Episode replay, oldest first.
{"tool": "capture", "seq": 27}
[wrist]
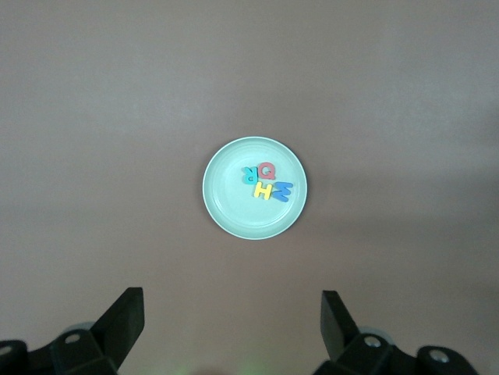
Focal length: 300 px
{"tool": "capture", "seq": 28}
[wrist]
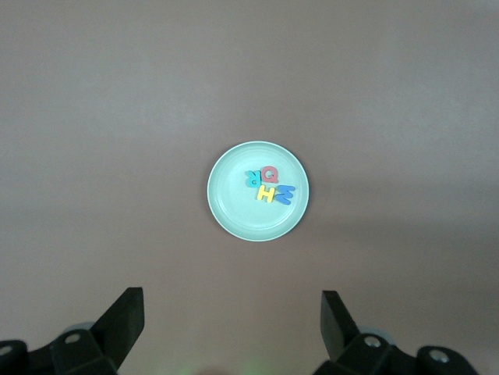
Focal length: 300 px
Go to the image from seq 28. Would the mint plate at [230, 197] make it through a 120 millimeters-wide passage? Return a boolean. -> false
